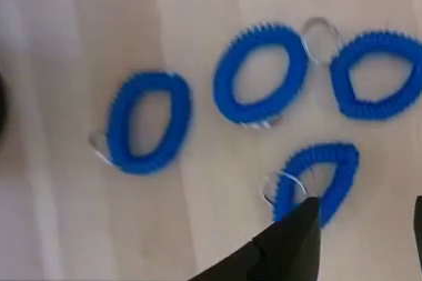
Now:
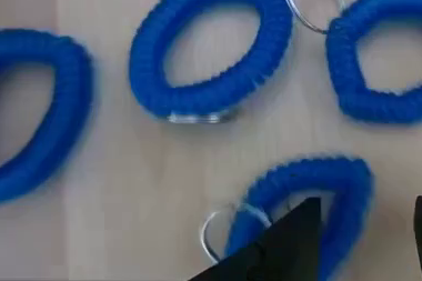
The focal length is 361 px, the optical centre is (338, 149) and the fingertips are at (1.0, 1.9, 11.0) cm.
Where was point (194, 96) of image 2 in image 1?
[254, 110]
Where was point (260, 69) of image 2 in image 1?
[290, 92]
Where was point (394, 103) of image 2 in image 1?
[372, 109]
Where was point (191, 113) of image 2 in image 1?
[253, 122]
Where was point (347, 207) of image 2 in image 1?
[343, 173]
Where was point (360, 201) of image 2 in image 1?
[352, 170]
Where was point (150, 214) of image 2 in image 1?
[231, 179]
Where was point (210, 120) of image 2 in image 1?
[264, 126]
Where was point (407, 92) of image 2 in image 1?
[380, 101]
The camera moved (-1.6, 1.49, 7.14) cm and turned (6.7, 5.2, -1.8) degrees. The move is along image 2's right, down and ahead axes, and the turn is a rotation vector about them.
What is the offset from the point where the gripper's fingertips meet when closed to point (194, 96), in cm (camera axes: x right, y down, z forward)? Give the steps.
In image 1: (254, 110)
Lens distortion: small
With the camera's turn undone = (254, 110) rotated by (-6.7, -5.2, 1.8) degrees = (220, 149)
Parallax in y = 149 - 96 = 53 px
Pixels from centre = 149 - 149 = 0 px
Depth = (focal length * move down - pixels from centre * move ahead) / parallax = (361 * 1.49 - 0 * 7.14) / 53 = (537.89 - 0) / 53 = 537.89 / 53 = 10.1 cm
Right of the camera = (x - centre x) * depth / focal length = (194 - 338) * 10.1 / 361 = -4.0 cm
Down from the camera = (y - centre y) * depth / focal length = (96 - 149) * 10.1 / 361 = -1.5 cm
Offset = (right, down, depth) - fingertips = (-4.0, -1.5, 10.1) - (1.0, 1.9, 11.0) = (-5.0, -3.4, -0.9) cm
Between the fingers? no
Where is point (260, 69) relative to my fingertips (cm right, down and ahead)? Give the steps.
In image 1: (290, 92)
Lens distortion: small
With the camera's turn undone = (290, 92) rotated by (-6.7, -5.2, 1.8) degrees = (258, 132)
Parallax in y = 132 - 69 = 63 px
Pixels from centre = 132 - 149 = -17 px
Depth = (focal length * move down - pixels from centre * move ahead) / parallax = (361 * 1.49 - (-17) * 7.14) / 63 = (537.89 - (-121.38)) / 63 = 659.27 / 63 = 10.5 cm
Right of the camera = (x - centre x) * depth / focal length = (260 - 338) * 10.5 / 361 = -2.3 cm
Down from the camera = (y - centre y) * depth / focal length = (69 - 149) * 10.5 / 361 = -2.3 cm
Offset = (right, down, depth) - fingertips = (-2.3, -2.3, 10.5) - (1.0, 1.9, 11.0) = (-3.3, -4.2, -0.5) cm
Between the fingers? no
